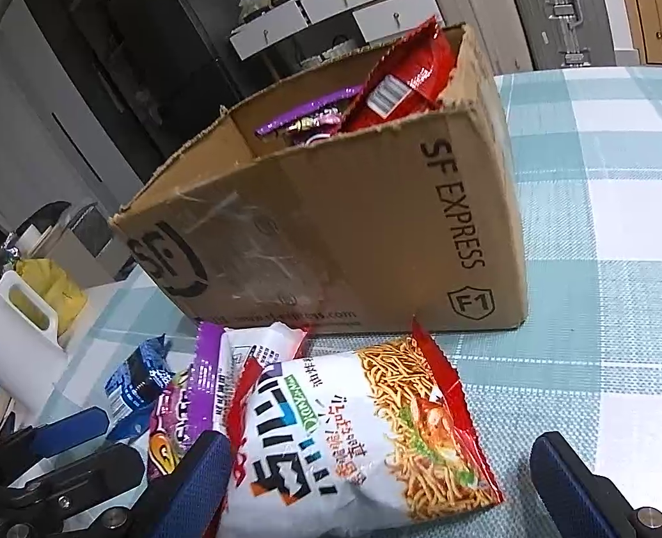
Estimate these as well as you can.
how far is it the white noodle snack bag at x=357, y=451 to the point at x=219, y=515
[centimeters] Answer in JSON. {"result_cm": 4}
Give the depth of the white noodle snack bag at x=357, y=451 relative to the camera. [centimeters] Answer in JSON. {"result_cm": 10}
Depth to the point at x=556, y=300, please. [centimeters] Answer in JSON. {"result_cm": 15}
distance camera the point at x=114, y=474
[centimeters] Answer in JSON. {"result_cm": 12}
